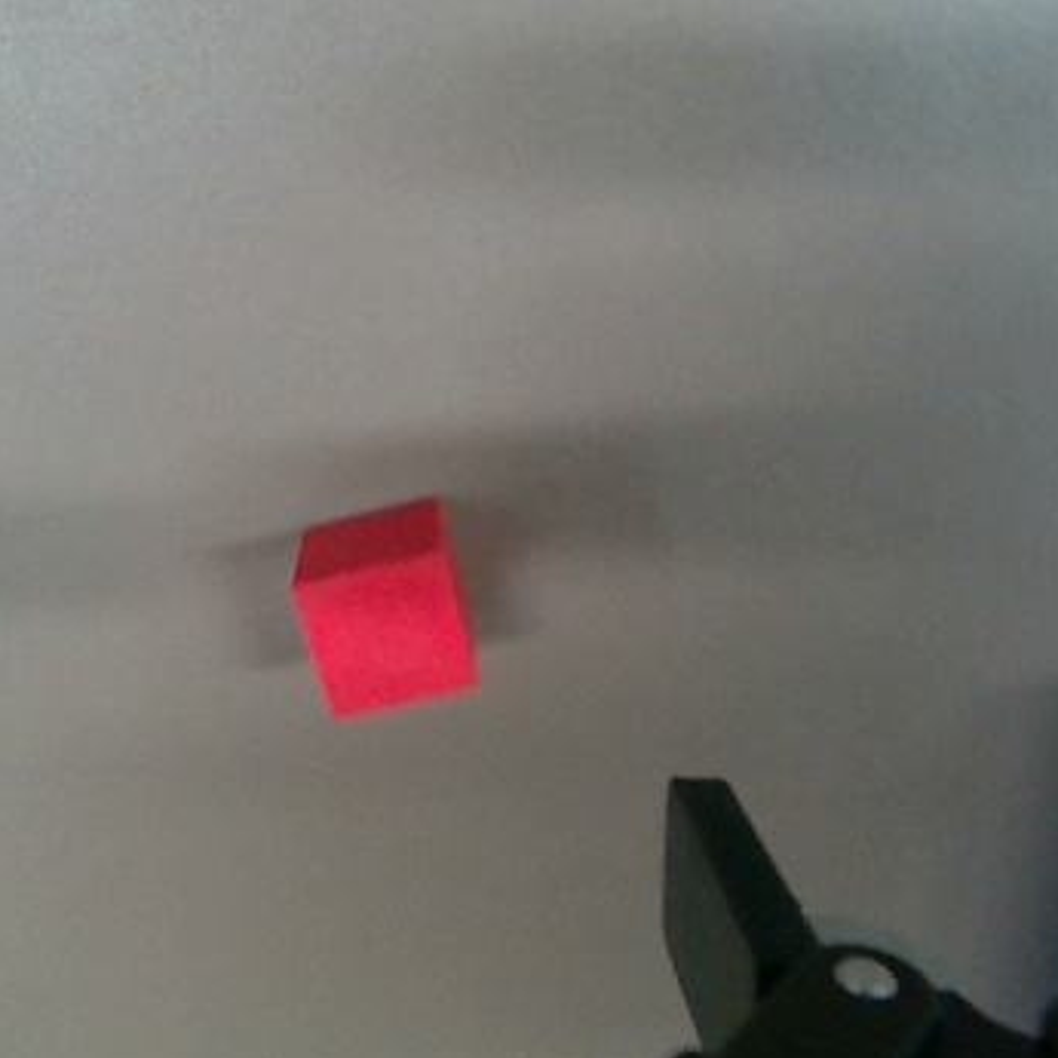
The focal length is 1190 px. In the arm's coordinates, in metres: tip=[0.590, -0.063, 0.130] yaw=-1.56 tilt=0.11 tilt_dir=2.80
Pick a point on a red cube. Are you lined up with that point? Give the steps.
Red cube: at (378, 602)
Where the gripper would land: (360, 608)
Error right in the picture ≈ 0.004 m
Error up in the picture ≈ 0.001 m
Picture right, in the arm's axes = (cos(yaw), sin(yaw)) = (cos(-1.56), sin(-1.56)) = (0.011, -1.000)
Picture up, in the arm's axes = (-sin(yaw), cos(yaw)) = (1.000, 0.011)
Move = error right × picture right + error up × picture up = 0.004 × (0.011, -1.000) + 0.001 × (1.000, 0.011) = (0.001, -0.004) m
Target = tip + move = (0.590, -0.063) + (0.001, -0.004) = (0.591, -0.067) m
Length of the move = √(0.001² + (-0.004)²) = 0.004 m
Lined up (within 0.02 m)? 0.004 < 0.02, so yes
